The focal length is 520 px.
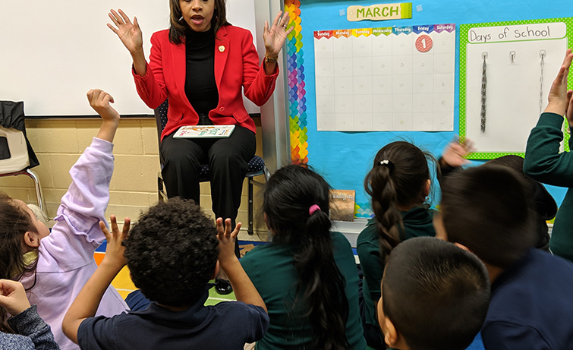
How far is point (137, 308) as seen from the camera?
5.32 ft

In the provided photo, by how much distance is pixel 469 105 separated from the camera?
2512 millimetres

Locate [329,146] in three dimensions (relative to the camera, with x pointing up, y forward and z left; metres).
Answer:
(0.16, 2.79, -0.23)

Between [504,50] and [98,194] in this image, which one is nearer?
[98,194]

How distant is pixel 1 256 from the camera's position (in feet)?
4.22

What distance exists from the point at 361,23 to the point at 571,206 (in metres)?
1.48

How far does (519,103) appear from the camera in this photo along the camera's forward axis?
2.43 m

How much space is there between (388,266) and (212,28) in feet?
6.84

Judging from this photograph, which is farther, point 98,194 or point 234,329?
point 98,194

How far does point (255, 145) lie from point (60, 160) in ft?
5.52

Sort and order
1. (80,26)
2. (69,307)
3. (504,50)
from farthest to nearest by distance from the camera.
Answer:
(80,26)
(504,50)
(69,307)

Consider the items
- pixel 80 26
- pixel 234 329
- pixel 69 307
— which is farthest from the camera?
pixel 80 26

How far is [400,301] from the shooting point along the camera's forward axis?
82cm

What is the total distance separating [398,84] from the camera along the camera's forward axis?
2597 millimetres

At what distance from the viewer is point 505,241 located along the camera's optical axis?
0.93 metres

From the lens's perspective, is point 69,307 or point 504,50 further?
point 504,50

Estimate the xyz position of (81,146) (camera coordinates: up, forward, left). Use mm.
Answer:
(186, 3483, 1355)

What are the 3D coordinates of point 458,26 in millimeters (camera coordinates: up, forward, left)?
(709, 2453, -821)

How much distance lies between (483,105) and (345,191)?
83cm

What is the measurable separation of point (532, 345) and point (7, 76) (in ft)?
12.0

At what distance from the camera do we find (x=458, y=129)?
8.38 ft

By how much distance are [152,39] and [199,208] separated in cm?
187

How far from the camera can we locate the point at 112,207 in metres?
3.51
